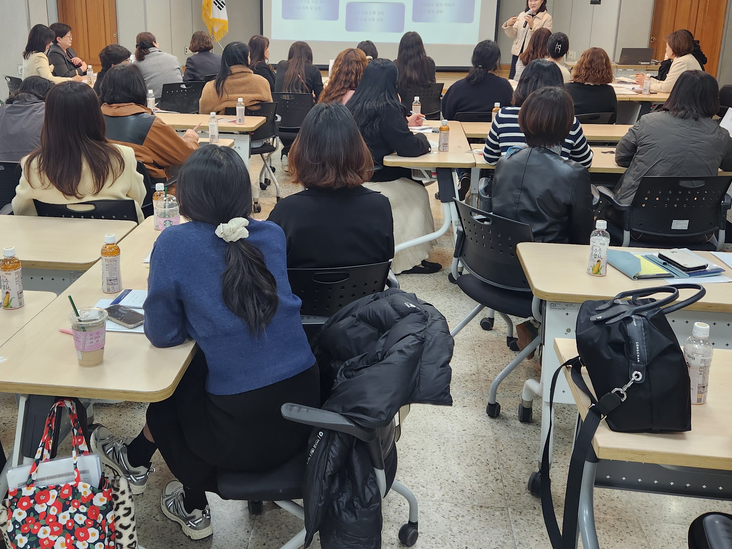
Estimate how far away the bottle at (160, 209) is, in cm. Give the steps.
Edges: (160, 182), (156, 230)
True size across the line of sight ≈ 19.1 cm
Size in pixels = sqrt((160 - 156)^2 + (230 - 182)^2) = 48 px
Focal length ≈ 760 px
Depth = focal length * true size / size in pixels = 760 * 19.1 / 48 = 302.4 cm
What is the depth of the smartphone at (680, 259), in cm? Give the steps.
Edges: (665, 249), (702, 271)
True size across the line of sight ≈ 14.7 cm
Size in pixels = sqrt((702 - 665)^2 + (271 - 249)^2) = 43 px
Depth = focal length * true size / size in pixels = 760 * 14.7 / 43 = 259.8 cm
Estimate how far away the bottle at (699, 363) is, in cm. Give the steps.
Edges: (693, 326), (706, 403)
True size across the line of sight ≈ 18.2 cm
Size in pixels = sqrt((706 - 693)^2 + (403 - 326)^2) = 78 px
Depth = focal length * true size / size in pixels = 760 * 18.2 / 78 = 177.3 cm
